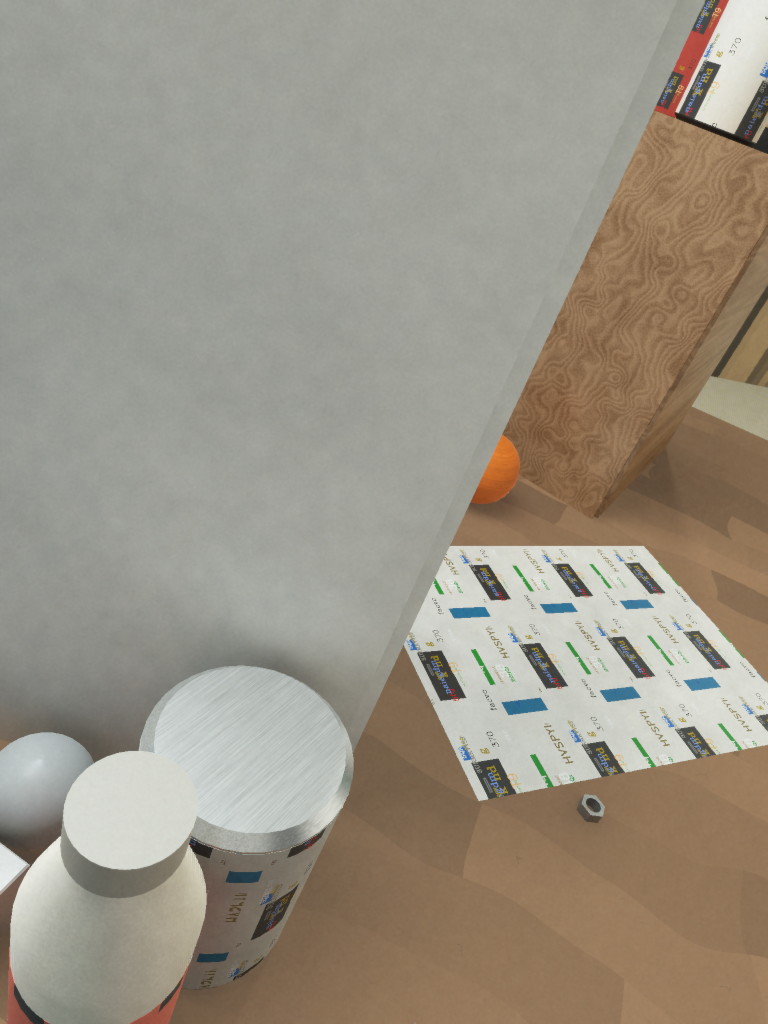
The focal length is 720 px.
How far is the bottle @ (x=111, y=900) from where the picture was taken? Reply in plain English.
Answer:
6.6 in, roughly.
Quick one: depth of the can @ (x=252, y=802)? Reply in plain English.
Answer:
It's roughly 9.0 in from the lens.
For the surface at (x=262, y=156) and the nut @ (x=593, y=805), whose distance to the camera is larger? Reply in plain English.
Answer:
The nut @ (x=593, y=805) is further away.
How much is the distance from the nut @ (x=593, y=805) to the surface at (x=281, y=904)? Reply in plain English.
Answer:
approx 8.6 in
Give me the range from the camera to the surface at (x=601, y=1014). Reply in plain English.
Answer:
Close to 12.6 in.
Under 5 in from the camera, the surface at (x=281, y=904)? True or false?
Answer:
False.
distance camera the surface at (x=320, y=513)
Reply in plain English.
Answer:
Maybe 9.7 in.
